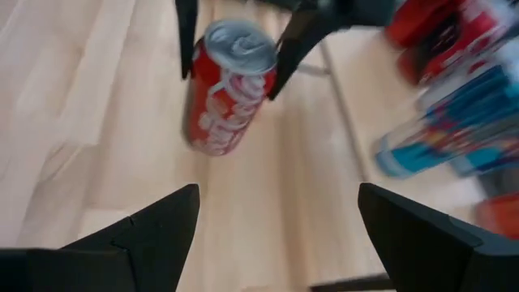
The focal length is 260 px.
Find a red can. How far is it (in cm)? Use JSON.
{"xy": [235, 57], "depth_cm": 17.8}
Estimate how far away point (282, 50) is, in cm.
20.4
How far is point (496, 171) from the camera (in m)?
0.341
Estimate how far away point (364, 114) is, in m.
0.319
